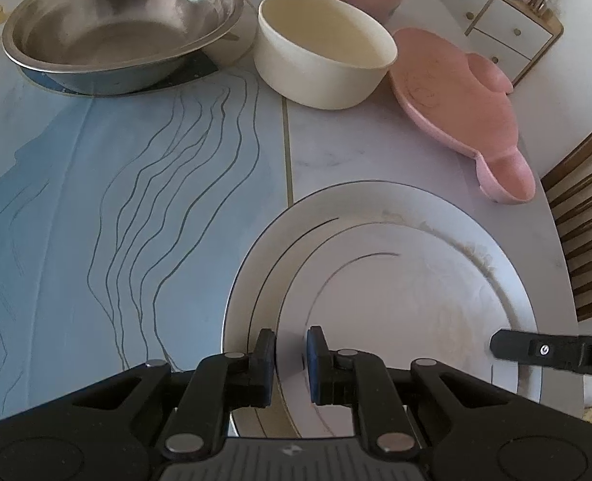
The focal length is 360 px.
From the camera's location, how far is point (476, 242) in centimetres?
20.7

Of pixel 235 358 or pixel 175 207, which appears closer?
pixel 235 358

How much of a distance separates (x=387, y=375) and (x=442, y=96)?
0.339m

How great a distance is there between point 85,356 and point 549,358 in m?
0.248

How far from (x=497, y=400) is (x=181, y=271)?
0.162 metres

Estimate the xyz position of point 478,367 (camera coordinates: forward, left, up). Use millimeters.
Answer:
(183, -108, -74)

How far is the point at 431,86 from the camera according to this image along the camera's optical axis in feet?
1.106

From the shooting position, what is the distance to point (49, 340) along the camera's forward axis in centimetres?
14.8

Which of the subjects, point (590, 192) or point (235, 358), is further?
point (590, 192)

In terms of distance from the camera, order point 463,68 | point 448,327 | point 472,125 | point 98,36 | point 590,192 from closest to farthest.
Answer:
point 448,327
point 98,36
point 472,125
point 463,68
point 590,192

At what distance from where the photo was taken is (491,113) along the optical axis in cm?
33.3

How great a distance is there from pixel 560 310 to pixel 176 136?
35.4cm

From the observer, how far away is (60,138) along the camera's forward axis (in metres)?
0.198

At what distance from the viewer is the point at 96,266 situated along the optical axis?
0.173 metres

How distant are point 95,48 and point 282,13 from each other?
6.32 inches

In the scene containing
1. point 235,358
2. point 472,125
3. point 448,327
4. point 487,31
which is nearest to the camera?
point 235,358

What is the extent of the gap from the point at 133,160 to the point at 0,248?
101mm

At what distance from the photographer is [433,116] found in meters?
0.313

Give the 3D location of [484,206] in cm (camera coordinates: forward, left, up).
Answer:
(28.4, -16.5, 3.0)

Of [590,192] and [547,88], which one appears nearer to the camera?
[590,192]

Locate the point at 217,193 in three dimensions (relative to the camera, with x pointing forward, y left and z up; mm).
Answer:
(214, 48, 29)

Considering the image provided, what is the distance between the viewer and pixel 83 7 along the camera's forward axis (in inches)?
9.04

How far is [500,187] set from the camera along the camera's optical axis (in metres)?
0.252
